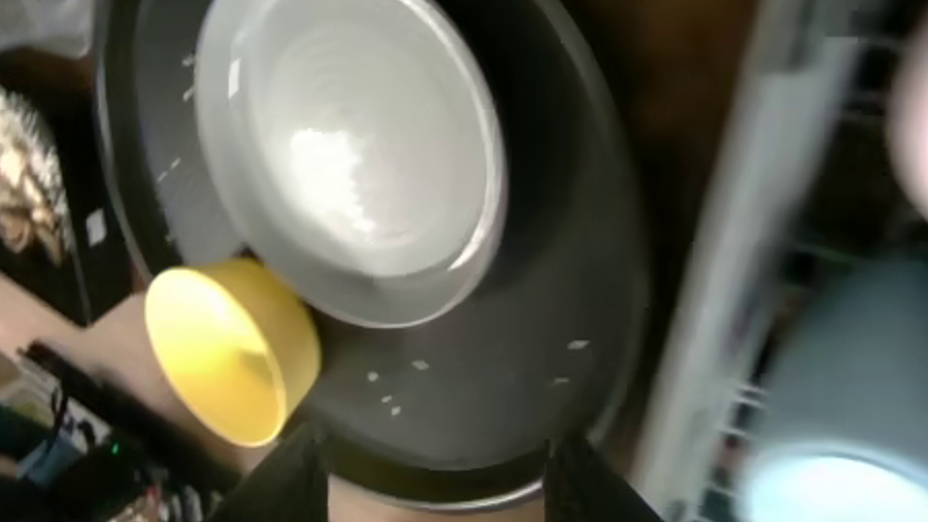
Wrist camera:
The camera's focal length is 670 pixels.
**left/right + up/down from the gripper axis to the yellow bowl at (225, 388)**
You'd move 13.3 centimeters left and 21.8 centimeters down.

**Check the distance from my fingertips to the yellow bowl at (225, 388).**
38.2 centimeters, roughly.

